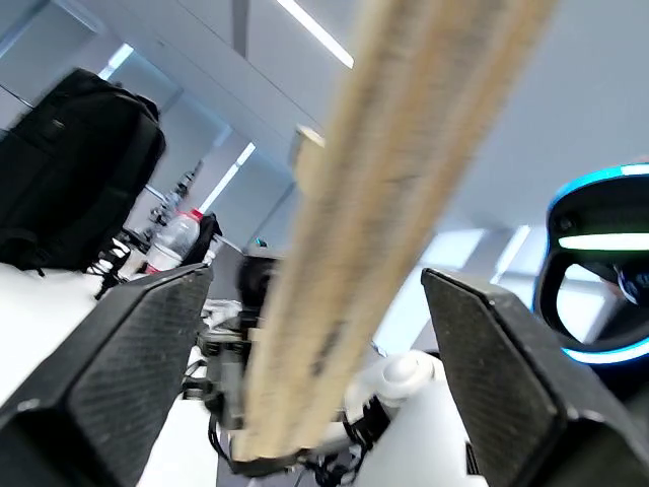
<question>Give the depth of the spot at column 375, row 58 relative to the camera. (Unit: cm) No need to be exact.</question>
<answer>6 cm</answer>
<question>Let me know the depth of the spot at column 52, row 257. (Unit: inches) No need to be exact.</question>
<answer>27 in</answer>
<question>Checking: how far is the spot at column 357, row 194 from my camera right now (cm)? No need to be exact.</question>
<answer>8 cm</answer>
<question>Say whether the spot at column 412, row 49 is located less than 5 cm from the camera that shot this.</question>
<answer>no</answer>
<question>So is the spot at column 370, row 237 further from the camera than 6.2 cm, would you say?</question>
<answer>yes</answer>
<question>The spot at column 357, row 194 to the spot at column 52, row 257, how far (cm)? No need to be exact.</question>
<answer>86 cm</answer>
